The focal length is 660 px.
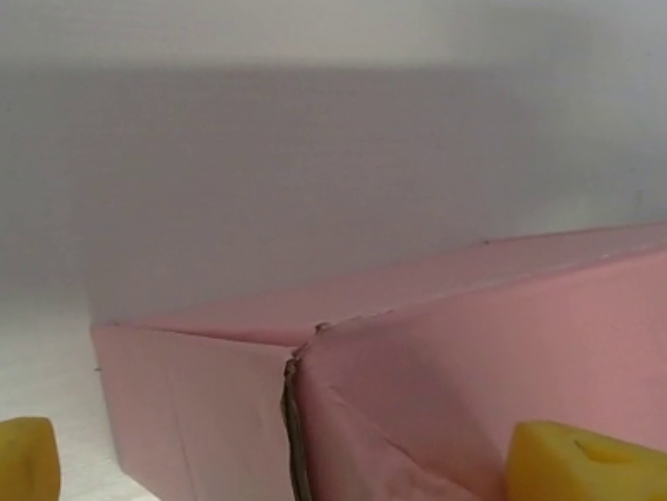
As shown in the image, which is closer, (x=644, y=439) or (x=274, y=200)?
(x=644, y=439)

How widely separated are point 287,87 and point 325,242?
5.0 cm

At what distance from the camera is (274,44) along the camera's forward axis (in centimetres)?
20.0

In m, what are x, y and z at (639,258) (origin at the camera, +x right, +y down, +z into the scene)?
(0.056, 0.001, 0.128)

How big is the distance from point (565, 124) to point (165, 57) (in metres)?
0.176

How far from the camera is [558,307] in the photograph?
11.1 cm

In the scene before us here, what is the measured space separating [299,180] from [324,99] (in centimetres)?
2.9

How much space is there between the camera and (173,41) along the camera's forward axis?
180mm

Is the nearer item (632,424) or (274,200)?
(632,424)

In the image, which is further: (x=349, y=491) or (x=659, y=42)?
(x=659, y=42)

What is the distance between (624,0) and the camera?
31.0cm

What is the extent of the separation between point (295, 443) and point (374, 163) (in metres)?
0.148

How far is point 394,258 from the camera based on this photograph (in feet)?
0.738

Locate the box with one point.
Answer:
[190, 426]

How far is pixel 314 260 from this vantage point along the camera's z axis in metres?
0.206

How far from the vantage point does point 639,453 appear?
8.3cm

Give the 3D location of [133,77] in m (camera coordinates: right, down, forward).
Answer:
(-0.055, -0.047, 0.173)

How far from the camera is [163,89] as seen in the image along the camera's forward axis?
0.585 feet
